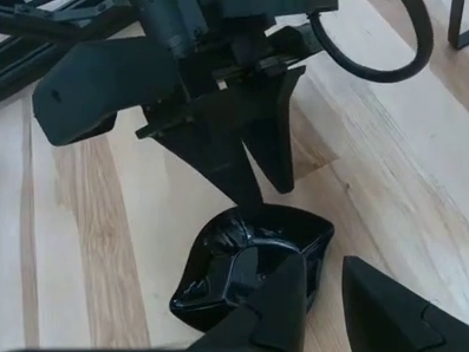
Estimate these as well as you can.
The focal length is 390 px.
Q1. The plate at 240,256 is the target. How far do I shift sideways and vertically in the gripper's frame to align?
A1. 4.0 centimeters to the left, 5.9 centimeters down.

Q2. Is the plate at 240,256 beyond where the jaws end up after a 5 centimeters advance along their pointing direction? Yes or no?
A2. yes

